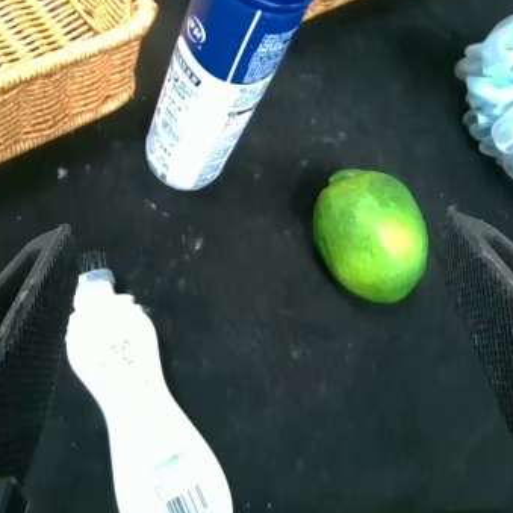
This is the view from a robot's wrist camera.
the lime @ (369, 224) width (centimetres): 6.4
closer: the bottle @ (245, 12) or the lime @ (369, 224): bottle
